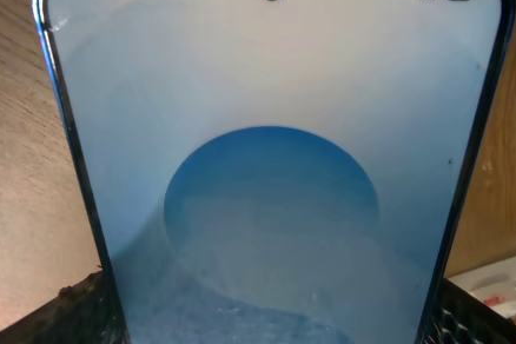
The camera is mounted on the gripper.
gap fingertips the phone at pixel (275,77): 5.6 centimeters
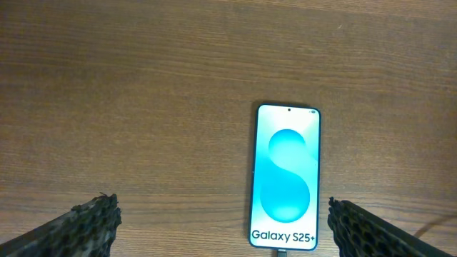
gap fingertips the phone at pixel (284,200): 17.9 centimeters
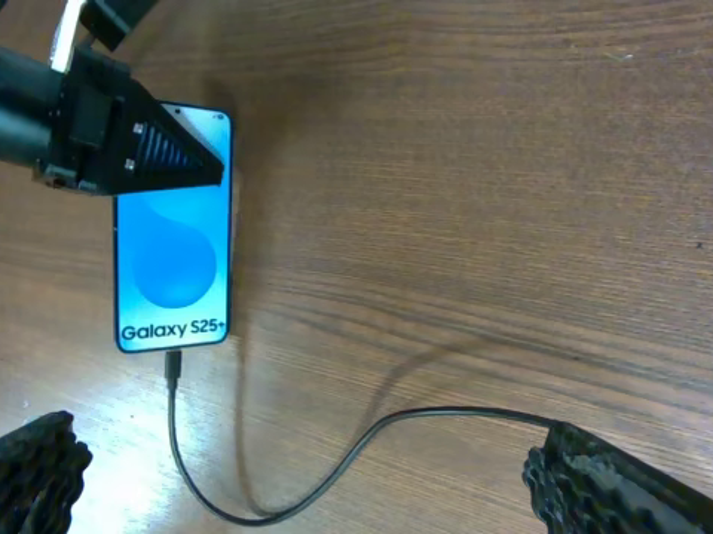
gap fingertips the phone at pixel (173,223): 23.9 centimeters
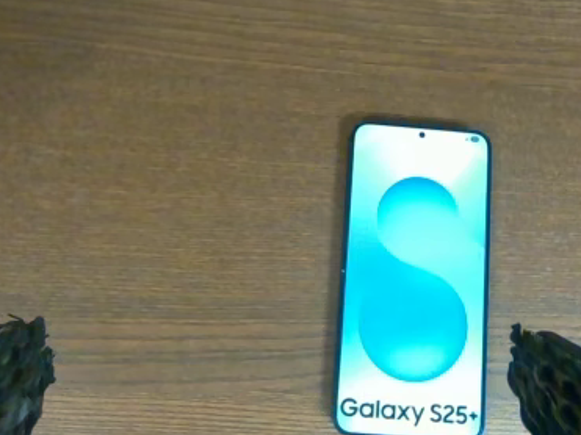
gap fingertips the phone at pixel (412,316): 17.9 centimeters
